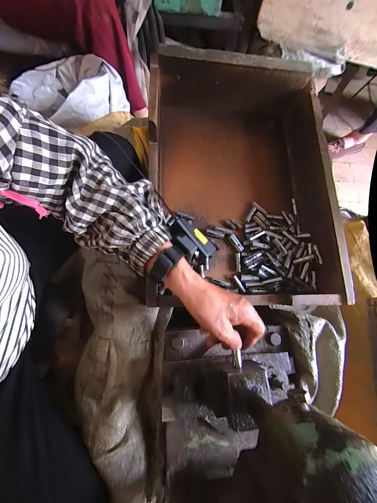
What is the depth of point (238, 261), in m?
0.392
